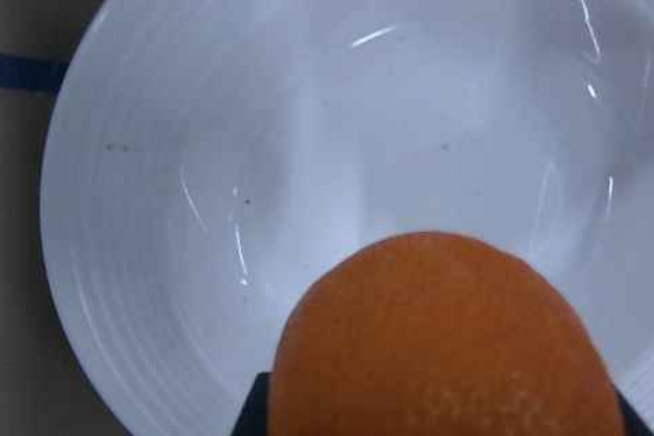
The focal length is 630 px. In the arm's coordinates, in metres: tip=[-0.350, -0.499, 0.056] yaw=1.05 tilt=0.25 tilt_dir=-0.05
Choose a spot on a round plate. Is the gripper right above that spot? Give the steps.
Round plate: at (518, 48)
Going straight down, the gripper lands at: (397, 299)
Offset right in the image ≈ 0.034 m
Offset up in the image ≈ 0.083 m
Image right, in the arm's axes = (cos(yaw), sin(yaw)) = (cos(1.05), sin(1.05)) = (0.498, 0.867)
Image up, in the arm's axes = (-sin(yaw), cos(yaw)) = (-0.867, 0.498)
Move = offset right × image right + offset up × image up = 0.034 × (0.498, 0.867) + 0.083 × (-0.867, 0.498) = (-0.055, 0.071) m
Target = tip + move = (-0.350, -0.499) + (-0.055, 0.071) = (-0.405, -0.428) m
Length of the move = √((-0.055)² + 0.071²) = 0.090 m
Lined up (within 0.02 m)? 0.090 ≥ 0.02, so no
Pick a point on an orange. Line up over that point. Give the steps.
Orange: at (439, 378)
Going straight down, the gripper lands at: (397, 299)
Offset right in the image ≈ -0.008 m (as if seen from straight overhead; perspective puts the point's pixel right of the landing spot)
Offset up in the image ≈ 0.042 m (as if seen from straight overhead; perspective puts the point's pixel below the landing spot)
Image right, in the arm's axes = (cos(yaw), sin(yaw)) = (cos(1.05), sin(1.05)) = (0.498, 0.867)
Image up, in the arm's axes = (-sin(yaw), cos(yaw)) = (-0.867, 0.498)
Move = offset right × image right + offset up × image up = -0.008 × (0.498, 0.867) + 0.042 × (-0.867, 0.498) = (-0.040, 0.014) m
Target = tip + move = (-0.350, -0.499) + (-0.040, 0.014) = (-0.390, -0.485) m
Length of the move = √((-0.040)² + 0.014²) = 0.042 m
Lined up already (within 0.02 m)? 0.042 ≥ 0.02, so no
